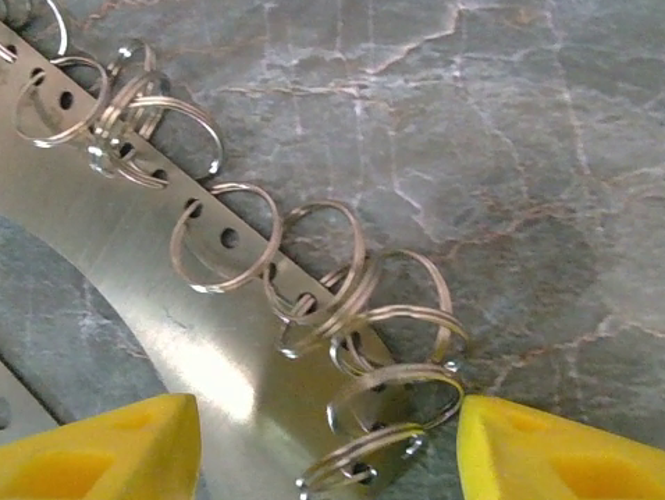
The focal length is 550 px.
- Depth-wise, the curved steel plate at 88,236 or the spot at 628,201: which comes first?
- The spot at 628,201.
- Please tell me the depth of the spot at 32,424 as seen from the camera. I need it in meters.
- ~0.125 m.
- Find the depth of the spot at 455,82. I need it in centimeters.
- ~9.5 cm.
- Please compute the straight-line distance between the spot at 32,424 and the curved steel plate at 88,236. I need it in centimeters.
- ~4.6 cm.
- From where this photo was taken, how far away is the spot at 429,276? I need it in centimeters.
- ~9.7 cm.
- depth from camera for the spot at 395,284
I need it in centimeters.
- ~10.0 cm.
